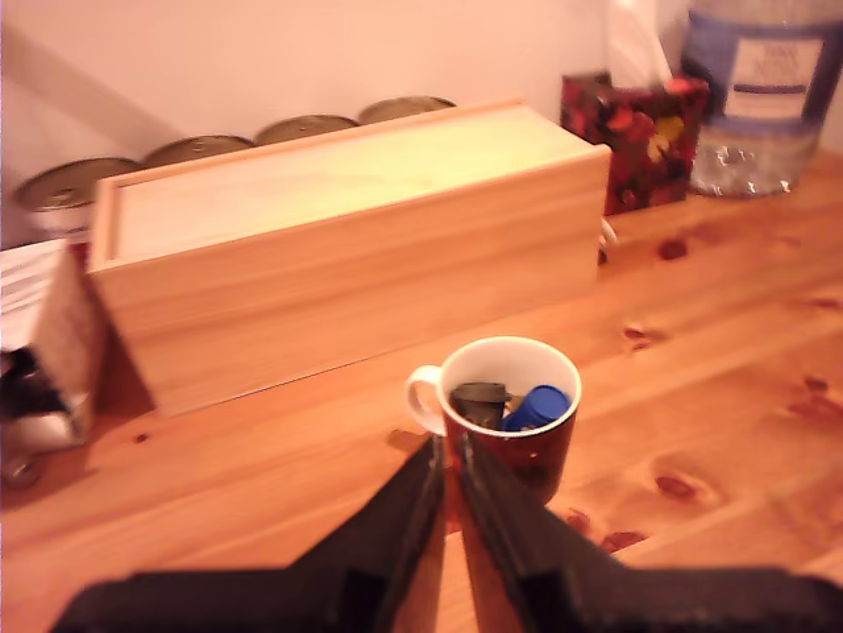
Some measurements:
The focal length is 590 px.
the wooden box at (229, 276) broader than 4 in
Yep.

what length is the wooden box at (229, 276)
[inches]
Best guess, 14.8 in.

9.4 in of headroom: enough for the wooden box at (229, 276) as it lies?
Yep.

